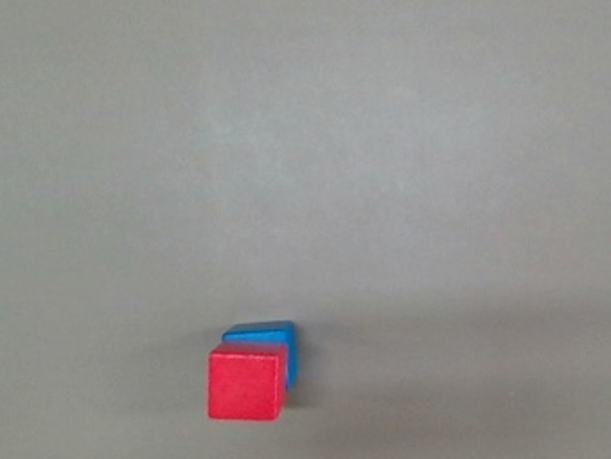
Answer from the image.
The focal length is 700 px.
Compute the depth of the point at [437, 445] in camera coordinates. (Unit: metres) 0.576 metres.
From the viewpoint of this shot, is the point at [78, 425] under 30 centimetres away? No.
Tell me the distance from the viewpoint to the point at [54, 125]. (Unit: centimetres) 60.3 centimetres.
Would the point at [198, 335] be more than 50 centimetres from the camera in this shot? Yes.
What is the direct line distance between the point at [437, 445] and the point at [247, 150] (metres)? 0.295 metres.
